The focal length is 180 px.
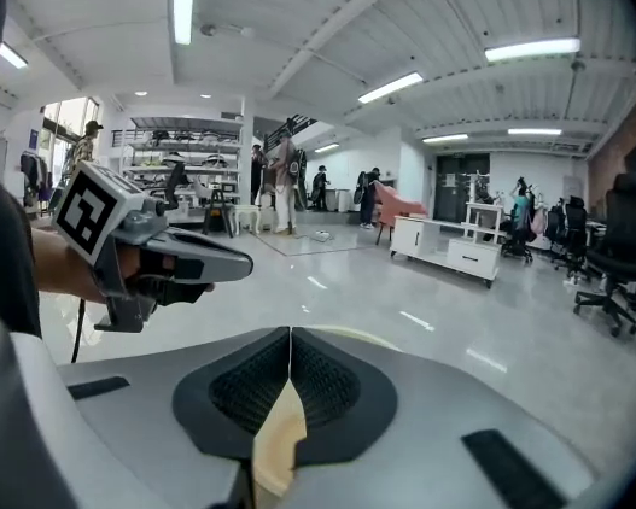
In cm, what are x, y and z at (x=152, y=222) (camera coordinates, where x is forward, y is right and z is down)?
(14.0, -16.7, -3.1)

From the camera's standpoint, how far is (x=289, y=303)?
888 mm

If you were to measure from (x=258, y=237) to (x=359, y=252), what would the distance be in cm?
134.2

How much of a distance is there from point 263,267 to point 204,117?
272.7 centimetres

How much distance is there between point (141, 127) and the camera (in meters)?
1.781

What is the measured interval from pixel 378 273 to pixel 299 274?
625 mm

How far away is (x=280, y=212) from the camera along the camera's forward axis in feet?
8.636

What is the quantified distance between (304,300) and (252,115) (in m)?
3.692

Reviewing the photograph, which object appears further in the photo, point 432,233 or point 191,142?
point 191,142

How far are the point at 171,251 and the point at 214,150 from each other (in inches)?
130.83

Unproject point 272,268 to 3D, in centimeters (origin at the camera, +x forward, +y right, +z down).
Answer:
(132.7, -33.9, 10.6)

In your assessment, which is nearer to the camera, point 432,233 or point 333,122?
point 432,233

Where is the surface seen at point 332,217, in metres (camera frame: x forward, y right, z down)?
(4.850, 0.398, -0.984)

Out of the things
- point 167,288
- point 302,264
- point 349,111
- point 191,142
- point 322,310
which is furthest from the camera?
point 349,111

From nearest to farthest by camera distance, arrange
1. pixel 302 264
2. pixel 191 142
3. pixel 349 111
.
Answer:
pixel 302 264, pixel 191 142, pixel 349 111

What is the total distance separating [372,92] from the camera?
2.344m

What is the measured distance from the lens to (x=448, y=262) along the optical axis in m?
1.411

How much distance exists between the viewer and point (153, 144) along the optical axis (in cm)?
178.3

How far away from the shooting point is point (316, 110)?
3.595m

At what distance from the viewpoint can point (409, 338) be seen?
0.695 metres

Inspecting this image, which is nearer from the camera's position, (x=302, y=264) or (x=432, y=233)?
(x=302, y=264)

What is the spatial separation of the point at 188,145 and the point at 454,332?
11.856ft

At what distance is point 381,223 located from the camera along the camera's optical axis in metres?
2.430
